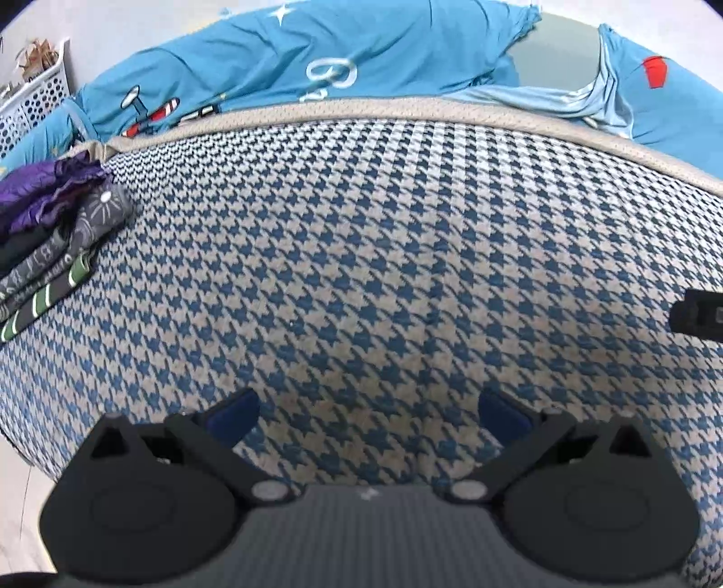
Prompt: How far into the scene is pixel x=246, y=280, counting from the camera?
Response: 27.3 centimeters

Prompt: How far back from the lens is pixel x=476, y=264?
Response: 26.1 centimeters

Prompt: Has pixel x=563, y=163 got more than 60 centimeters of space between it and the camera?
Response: No

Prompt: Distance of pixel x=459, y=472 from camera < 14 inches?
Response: Yes

